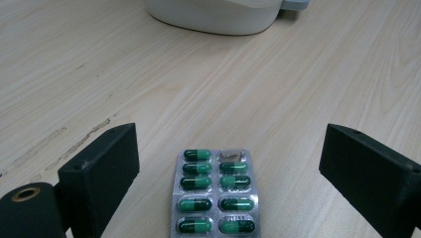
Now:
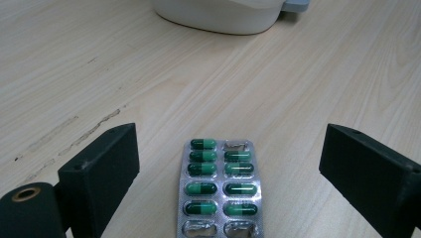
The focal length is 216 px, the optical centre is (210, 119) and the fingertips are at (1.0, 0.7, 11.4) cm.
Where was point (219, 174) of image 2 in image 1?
[214, 188]
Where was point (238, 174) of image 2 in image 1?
[234, 187]
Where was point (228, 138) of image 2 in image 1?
[224, 147]
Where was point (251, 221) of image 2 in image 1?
out of view
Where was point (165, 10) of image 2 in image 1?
[158, 10]
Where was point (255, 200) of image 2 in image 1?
[252, 216]
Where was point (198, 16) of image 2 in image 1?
[191, 16]
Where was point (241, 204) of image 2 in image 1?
[238, 221]
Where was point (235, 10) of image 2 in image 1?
[232, 10]
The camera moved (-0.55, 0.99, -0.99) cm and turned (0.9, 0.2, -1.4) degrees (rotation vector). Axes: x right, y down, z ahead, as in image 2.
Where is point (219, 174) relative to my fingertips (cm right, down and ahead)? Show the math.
In image 1: (214, 188)
Lens distortion: small
Without the rotation = (214, 188) rotated by (-0.9, -0.2, 1.4) degrees = (212, 192)
Parallax in y = 192 - 174 = 18 px
Pixels from centre = 192 - 119 = 73 px
Depth = (focal length * move down - pixels from centre * move ahead) / parallax = (216 * 0.99 - 73 * (-0.99)) / 18 = (213.84 - (-72.27)) / 18 = 286.11 / 18 = 15.9 cm
Right of the camera = (x - centre x) * depth / focal length = (219 - 210) * 15.9 / 216 = 0.7 cm
Down from the camera = (y - centre y) * depth / focal length = (174 - 119) * 15.9 / 216 = 4.0 cm
From the fingertips = (right, down, depth) - fingertips = (0.7, 4.0, 15.9) - (1.0, 0.7, 11.4) = (-0.3, 3.3, 4.5) cm
Between the fingers? no
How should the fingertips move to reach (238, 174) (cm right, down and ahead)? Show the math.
In image 1: (234, 187)
Lens distortion: small
Without the rotation = (234, 187) rotated by (-0.9, -0.2, 1.4) degrees = (232, 191)
Parallax in y = 191 - 174 = 17 px
Pixels from centre = 191 - 119 = 72 px
Depth = (focal length * move down - pixels from centre * move ahead) / parallax = (216 * 0.99 - 72 * (-0.99)) / 17 = (213.84 - (-71.28)) / 17 = 285.12 / 17 = 16.8 cm
Right of the camera = (x - centre x) * depth / focal length = (238 - 210) * 16.8 / 216 = 2.2 cm
Down from the camera = (y - centre y) * depth / focal length = (174 - 119) * 16.8 / 216 = 4.3 cm
From the fingertips = (right, down, depth) - fingertips = (2.2, 4.3, 16.8) - (1.0, 0.7, 11.4) = (1.2, 3.6, 5.4) cm
Between the fingers? no
